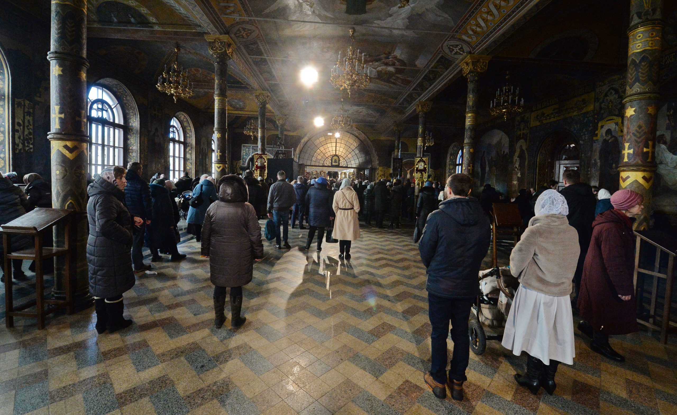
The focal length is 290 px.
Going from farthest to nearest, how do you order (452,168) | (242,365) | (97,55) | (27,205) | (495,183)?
(452,168)
(495,183)
(97,55)
(27,205)
(242,365)

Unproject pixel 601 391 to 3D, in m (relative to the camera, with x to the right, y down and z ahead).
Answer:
(2.15, 1.51, 2.39)

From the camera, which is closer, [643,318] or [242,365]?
[242,365]

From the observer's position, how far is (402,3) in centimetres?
677

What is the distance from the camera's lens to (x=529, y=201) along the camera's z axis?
8438 millimetres

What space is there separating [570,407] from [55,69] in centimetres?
609

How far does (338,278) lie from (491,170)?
15.1m

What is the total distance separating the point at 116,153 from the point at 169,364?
1295cm

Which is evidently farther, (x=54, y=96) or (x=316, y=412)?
(x=54, y=96)

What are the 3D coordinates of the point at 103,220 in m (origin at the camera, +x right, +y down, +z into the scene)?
(-2.32, 0.12, 2.88)

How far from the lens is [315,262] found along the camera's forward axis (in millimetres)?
5832

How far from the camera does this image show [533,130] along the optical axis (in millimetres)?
13453

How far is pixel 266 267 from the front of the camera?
5.39m

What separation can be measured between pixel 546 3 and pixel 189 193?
10959 millimetres

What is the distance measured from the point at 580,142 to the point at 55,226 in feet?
48.3

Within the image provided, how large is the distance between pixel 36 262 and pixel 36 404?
159 cm

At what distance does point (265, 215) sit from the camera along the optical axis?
11.5 meters

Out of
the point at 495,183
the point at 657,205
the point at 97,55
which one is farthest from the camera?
the point at 495,183

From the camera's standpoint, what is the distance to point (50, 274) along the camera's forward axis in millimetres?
4801

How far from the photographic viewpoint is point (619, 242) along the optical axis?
8.25 feet

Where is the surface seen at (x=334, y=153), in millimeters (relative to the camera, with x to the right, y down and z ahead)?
(-362, -4504, 24203)

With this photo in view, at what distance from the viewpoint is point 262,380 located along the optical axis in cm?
242

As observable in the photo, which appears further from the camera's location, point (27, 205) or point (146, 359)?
point (27, 205)
